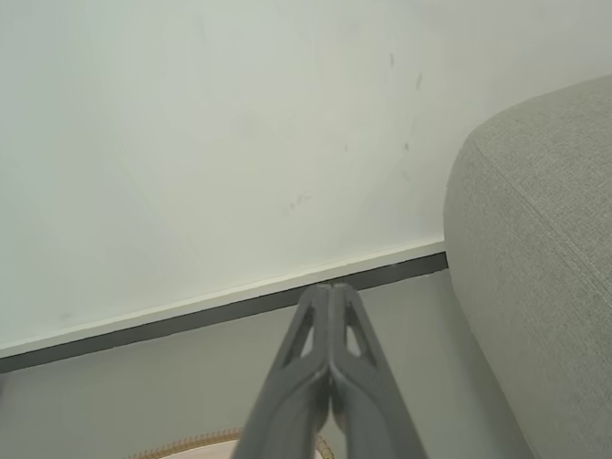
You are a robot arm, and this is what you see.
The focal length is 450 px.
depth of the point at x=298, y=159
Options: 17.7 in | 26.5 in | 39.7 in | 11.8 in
26.5 in

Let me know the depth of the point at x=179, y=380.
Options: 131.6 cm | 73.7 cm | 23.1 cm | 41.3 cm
73.7 cm

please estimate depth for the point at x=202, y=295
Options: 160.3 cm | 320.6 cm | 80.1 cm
80.1 cm

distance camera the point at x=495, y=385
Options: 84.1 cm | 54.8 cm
54.8 cm

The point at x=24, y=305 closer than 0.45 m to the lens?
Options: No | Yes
No

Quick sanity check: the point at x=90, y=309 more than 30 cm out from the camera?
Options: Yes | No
Yes

